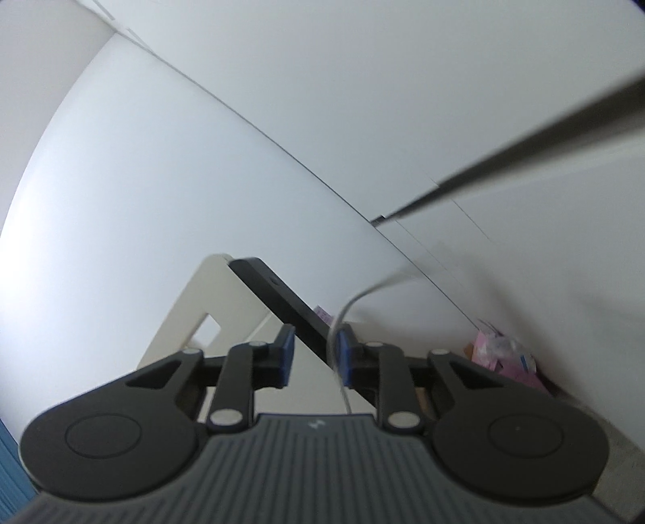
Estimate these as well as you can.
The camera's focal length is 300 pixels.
The distance between the lens and the point at (470, 335) is 108.5cm.
Between the point at (211, 178) and the point at (455, 236), the lens is nearest to the point at (455, 236).
The photo places the point at (244, 383) at a depth of 7.3cm.
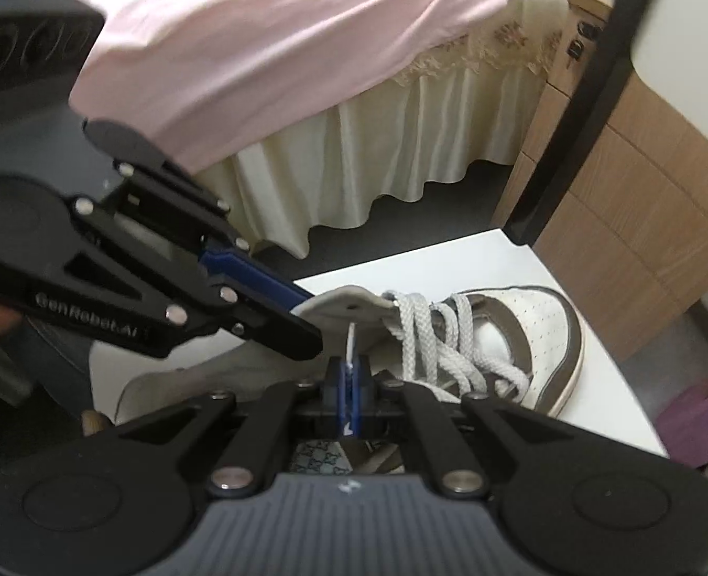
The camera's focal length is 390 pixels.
The distance between the lens and the point at (202, 216) is 16.2cm.
Between the point at (140, 243) and the point at (511, 21), the lens is nearest to the point at (140, 243).
The photo places the point at (549, 66) at a depth of 63.5cm.
